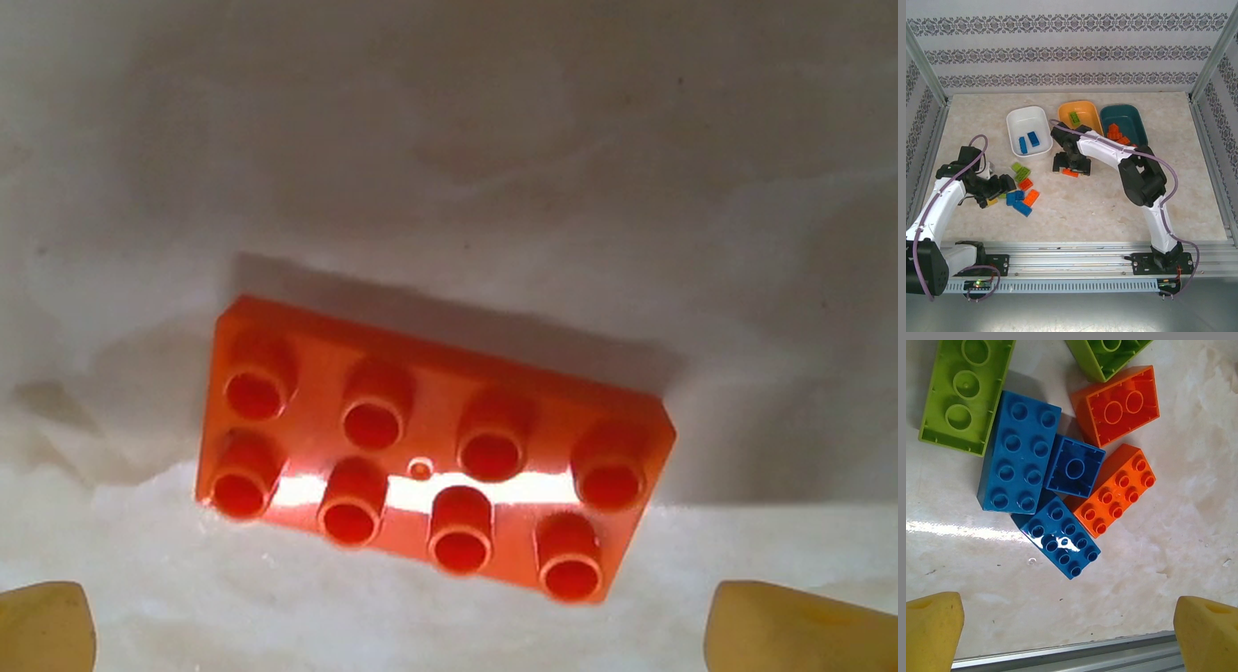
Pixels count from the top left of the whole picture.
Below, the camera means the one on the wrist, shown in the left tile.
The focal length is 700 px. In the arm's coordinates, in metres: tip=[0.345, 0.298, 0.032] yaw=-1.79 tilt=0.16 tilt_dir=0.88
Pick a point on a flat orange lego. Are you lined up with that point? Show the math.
Flat orange lego: at (431, 452)
Where the gripper would land: (413, 544)
Offset right in the image ~ 0.002 m
Offset up in the image ~ 0.017 m
Image right, in the arm's axes = (cos(yaw), sin(yaw)) = (cos(-1.79), sin(-1.79)) = (-0.217, -0.976)
Image up, in the arm's axes = (-sin(yaw), cos(yaw)) = (0.976, -0.217)
Move = offset right * image right + offset up * image up = 0.002 * (-0.217, -0.976) + 0.017 * (0.976, -0.217) = (0.016, -0.006) m
Goal = tip + move = (0.345, 0.298) + (0.016, -0.006) = (0.361, 0.292) m
Length of the move = sqrt(0.016**2 + (-0.006)**2) = 0.017 m
Lined up (within 0.02 m)? 0.017 < 0.02, so yes
